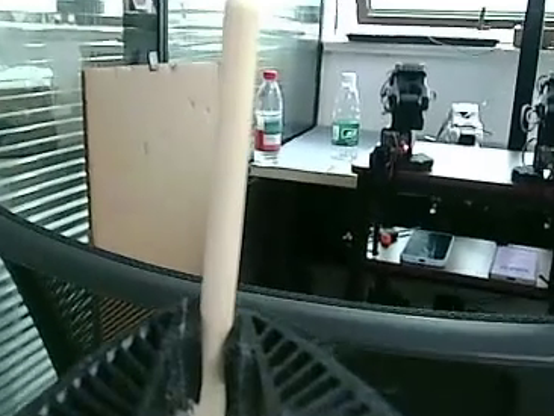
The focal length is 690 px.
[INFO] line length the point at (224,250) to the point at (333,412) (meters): 0.04
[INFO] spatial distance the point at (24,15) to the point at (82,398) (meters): 1.01
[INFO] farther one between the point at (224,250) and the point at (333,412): point at (224,250)
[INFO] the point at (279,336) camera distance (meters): 0.12
